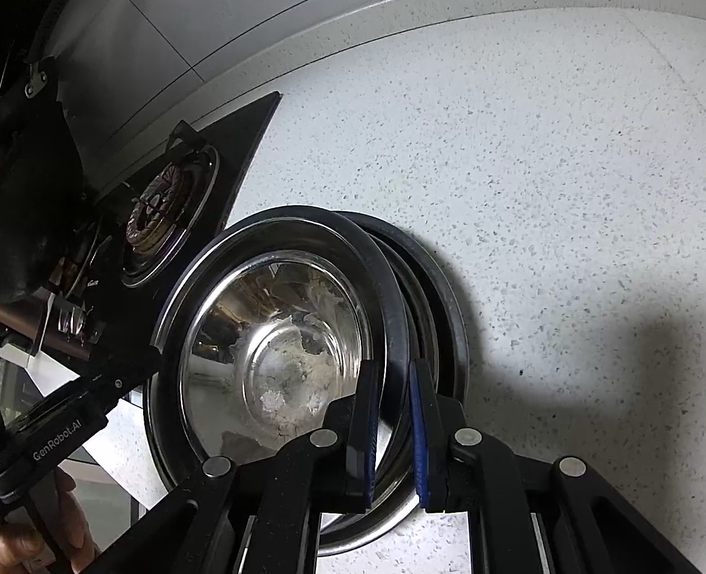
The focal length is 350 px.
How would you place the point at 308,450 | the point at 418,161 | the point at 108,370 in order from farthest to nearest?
1. the point at 418,161
2. the point at 108,370
3. the point at 308,450

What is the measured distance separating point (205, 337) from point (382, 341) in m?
0.127

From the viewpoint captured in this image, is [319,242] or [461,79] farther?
[461,79]

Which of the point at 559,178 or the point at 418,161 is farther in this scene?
the point at 418,161

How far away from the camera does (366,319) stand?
0.143 metres

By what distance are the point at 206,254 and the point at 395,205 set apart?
12.6 cm

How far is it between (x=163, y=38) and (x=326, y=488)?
1.931ft

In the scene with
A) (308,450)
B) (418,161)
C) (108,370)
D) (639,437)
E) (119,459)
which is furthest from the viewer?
(119,459)

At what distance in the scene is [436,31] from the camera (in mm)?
297

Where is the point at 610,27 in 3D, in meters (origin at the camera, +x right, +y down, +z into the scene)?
(0.246, -0.259, 0.191)

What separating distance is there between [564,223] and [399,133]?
0.146 meters

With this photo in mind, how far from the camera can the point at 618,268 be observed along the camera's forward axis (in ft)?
0.434

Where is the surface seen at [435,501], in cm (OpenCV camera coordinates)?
(1.7, 4.7, 6.3)

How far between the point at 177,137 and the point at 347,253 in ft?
1.119

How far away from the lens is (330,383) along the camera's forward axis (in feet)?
0.560

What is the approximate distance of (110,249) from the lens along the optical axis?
17.86 inches

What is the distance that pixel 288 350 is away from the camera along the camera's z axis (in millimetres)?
190

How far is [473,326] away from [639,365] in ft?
0.281

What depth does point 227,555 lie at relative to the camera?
50 millimetres

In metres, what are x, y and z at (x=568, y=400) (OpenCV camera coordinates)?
(0.094, 0.051, 0.124)

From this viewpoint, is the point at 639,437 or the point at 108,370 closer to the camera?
the point at 639,437

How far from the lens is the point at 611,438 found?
107 mm

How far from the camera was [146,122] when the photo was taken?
532mm
